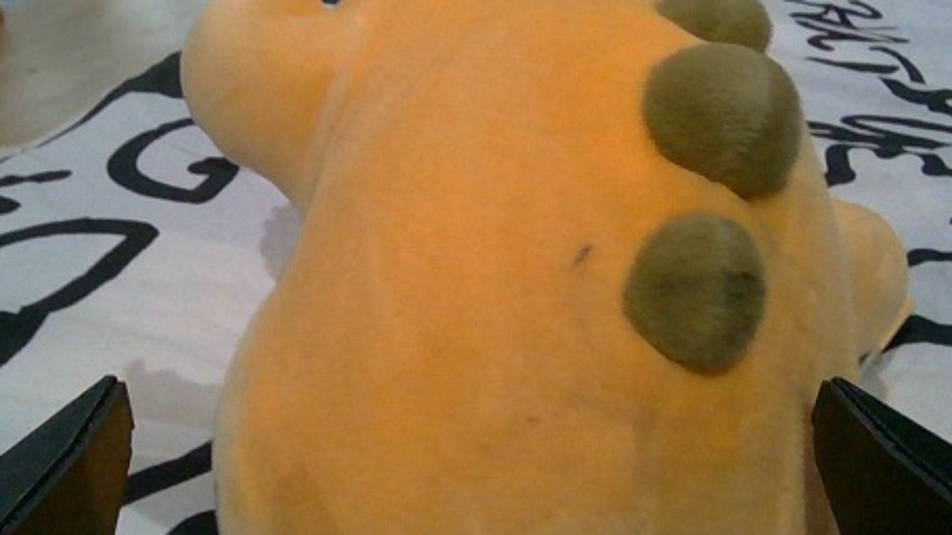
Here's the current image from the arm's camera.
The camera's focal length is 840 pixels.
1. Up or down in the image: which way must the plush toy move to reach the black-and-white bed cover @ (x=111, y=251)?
up
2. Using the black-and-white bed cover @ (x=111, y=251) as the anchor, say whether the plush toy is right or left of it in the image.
right
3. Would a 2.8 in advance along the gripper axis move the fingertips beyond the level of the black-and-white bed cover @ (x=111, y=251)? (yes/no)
no
